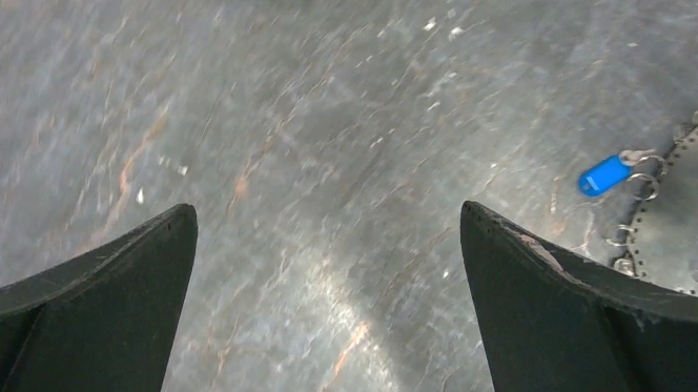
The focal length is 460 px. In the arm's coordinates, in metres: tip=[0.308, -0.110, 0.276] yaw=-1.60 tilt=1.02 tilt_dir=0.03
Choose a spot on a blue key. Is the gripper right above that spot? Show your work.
Blue key: pixel (611, 171)
Spot straight below the gripper: (357, 213)
Gap right in the image ≈ 0.224 m
Gap up in the image ≈ 0.034 m
Image right, in the arm's axes = (cos(yaw), sin(yaw)) = (cos(-1.60), sin(-1.60)) = (-0.029, -1.000)
Image up, in the arm's axes = (-sin(yaw), cos(yaw)) = (1.000, -0.029)
Move = gap right * image right + gap up * image up = 0.224 * (-0.029, -1.000) + 0.034 * (1.000, -0.029) = (0.028, -0.225) m
Goal = tip + move = (0.308, -0.110) + (0.028, -0.225) = (0.336, -0.335) m
Length of the move = sqrt(0.028^2 + (-0.225)^2) = 0.227 m
Lined up (within 0.02 m)? 0.227 >= 0.02, so no
